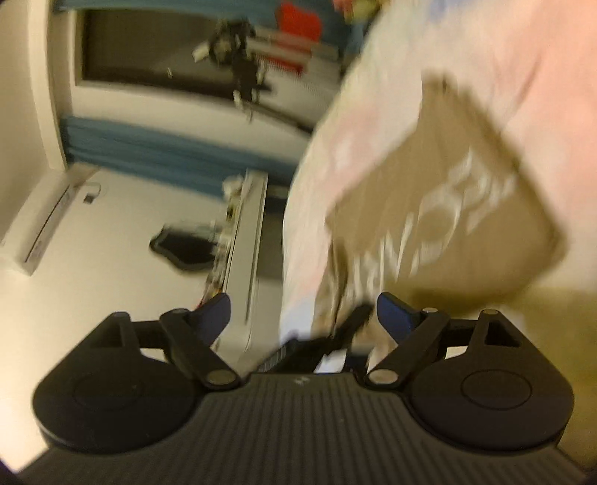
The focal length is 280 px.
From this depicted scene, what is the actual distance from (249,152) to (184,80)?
72.6 centimetres

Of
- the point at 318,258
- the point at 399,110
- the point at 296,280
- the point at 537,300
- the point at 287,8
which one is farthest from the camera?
the point at 287,8

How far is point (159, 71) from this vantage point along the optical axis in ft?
4.994

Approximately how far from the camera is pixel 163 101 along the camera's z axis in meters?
1.581

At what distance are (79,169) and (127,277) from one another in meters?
1.122

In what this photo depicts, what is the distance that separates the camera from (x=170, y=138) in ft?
5.682

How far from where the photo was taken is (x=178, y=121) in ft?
5.615

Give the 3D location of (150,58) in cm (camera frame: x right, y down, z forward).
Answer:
(-106.6, -122.0, 142.9)

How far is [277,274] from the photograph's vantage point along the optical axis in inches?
73.22

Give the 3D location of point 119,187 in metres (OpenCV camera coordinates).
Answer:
(-1.454, -0.357, 1.821)

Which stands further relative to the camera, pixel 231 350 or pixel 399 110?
pixel 231 350

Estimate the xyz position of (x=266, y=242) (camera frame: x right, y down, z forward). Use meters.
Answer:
(-0.275, 0.069, 2.028)

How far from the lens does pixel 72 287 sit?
4.271ft

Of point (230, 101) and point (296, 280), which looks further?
point (230, 101)

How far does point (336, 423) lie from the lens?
0.144ft

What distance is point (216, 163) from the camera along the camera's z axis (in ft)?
6.202

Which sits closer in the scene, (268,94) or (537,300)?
(537,300)

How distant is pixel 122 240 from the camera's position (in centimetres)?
162.4

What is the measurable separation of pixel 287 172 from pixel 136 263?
1231 millimetres

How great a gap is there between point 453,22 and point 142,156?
2.129 meters

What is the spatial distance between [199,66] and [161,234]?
3.898ft

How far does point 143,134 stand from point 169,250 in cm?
86.9

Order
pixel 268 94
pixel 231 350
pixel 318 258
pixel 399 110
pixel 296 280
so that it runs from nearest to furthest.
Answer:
pixel 399 110, pixel 318 258, pixel 296 280, pixel 231 350, pixel 268 94
